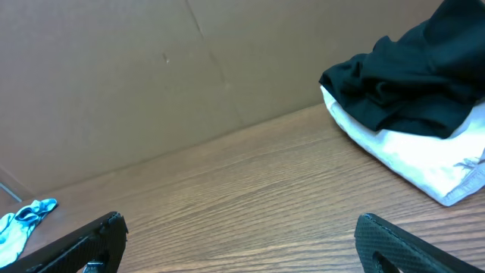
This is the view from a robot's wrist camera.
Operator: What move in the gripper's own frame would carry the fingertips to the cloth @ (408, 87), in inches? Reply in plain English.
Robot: 7.5 inches to the right, 0.2 inches up and 8.1 inches forward, relative to the hand.
